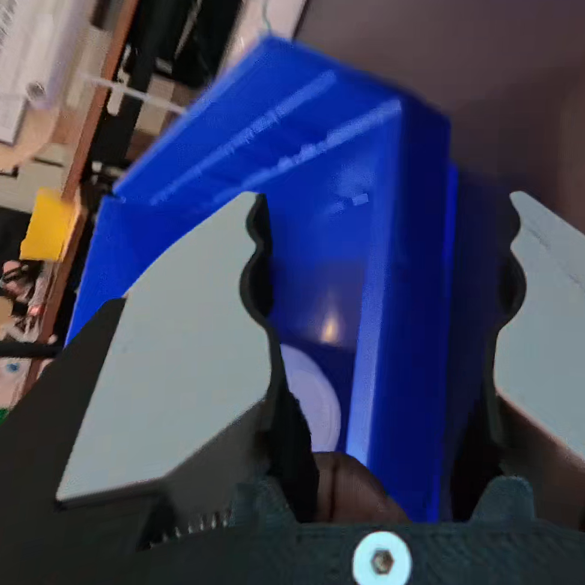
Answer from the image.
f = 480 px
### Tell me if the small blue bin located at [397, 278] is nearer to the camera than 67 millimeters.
No

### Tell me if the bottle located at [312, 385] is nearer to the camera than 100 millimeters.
No

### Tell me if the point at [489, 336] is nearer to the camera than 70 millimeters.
No

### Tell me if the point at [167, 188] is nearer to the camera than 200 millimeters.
No

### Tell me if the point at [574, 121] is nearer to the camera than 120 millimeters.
No

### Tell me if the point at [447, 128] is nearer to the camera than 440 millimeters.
Yes

